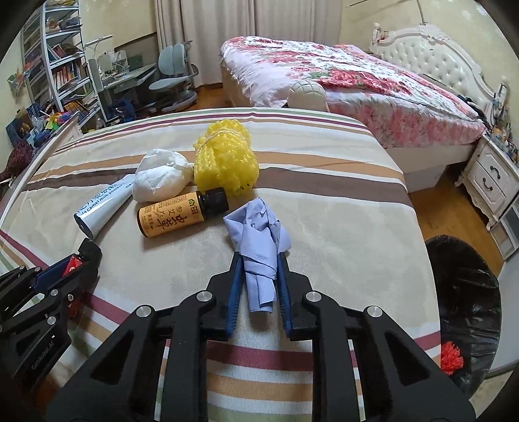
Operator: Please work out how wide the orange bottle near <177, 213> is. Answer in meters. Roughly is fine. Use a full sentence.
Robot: The width across the orange bottle near <177, 213> works out to 0.02 m.
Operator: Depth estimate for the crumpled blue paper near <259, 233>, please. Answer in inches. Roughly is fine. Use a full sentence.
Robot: In this image, the depth of the crumpled blue paper near <259, 233> is roughly 5 in.
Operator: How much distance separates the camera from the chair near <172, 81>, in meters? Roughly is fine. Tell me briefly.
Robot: The chair near <172, 81> sits 1.66 m from the camera.
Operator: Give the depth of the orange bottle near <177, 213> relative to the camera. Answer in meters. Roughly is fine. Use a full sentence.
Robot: From the viewpoint of this photo, the orange bottle near <177, 213> is 0.13 m away.
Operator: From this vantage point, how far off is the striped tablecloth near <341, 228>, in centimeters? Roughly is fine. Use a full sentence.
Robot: In camera coordinates, the striped tablecloth near <341, 228> has a depth of 15 cm.
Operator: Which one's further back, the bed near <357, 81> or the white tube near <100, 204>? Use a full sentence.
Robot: Between the white tube near <100, 204> and the bed near <357, 81>, the one that lies farther from the camera is the bed.
